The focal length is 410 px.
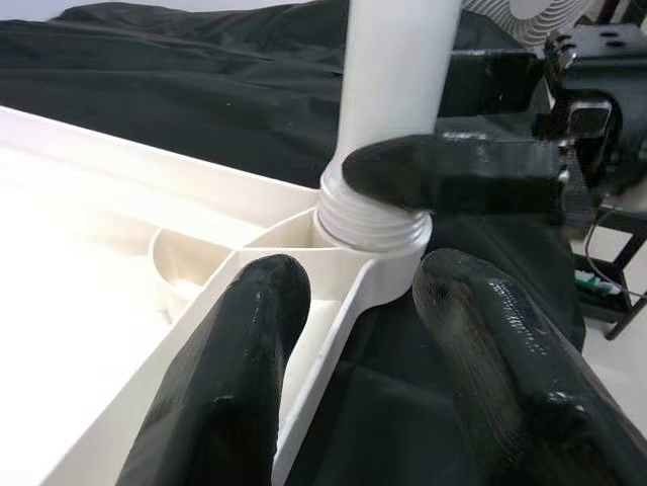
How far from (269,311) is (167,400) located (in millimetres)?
21

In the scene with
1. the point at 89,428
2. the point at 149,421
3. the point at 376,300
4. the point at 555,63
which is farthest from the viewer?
the point at 376,300

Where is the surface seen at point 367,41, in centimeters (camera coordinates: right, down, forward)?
(1.5, -7.5, 15.3)

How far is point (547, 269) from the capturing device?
0.261 meters

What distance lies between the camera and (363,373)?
0.688ft

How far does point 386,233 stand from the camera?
192mm

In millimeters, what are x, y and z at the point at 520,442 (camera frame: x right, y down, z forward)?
(27, 28, 58)

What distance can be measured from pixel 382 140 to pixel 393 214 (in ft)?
0.115

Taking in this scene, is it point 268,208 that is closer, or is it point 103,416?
point 103,416

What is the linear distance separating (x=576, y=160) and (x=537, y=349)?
0.108 meters

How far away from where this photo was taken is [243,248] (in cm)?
18.8

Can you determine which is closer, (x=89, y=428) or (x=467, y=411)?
(x=467, y=411)

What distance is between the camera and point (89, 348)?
0.200 m

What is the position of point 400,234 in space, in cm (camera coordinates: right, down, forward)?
(3.4, -0.4, 19.4)

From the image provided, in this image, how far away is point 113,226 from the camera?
0.800 feet

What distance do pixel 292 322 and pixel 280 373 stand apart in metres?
0.013

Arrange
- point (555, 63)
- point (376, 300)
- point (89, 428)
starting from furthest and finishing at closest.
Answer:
1. point (376, 300)
2. point (555, 63)
3. point (89, 428)

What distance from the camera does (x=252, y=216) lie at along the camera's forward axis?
233 millimetres

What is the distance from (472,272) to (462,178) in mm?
82

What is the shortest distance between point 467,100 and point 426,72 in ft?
0.170

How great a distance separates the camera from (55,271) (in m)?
0.232

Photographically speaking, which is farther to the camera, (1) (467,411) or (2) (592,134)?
(2) (592,134)

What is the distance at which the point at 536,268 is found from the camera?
0.857 feet
